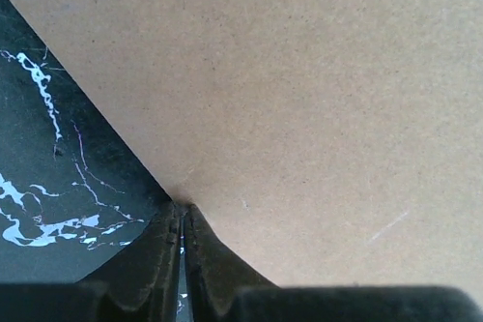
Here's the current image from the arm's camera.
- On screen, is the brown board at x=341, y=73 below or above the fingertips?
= Above
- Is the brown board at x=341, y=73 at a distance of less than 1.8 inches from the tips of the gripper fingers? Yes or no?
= No
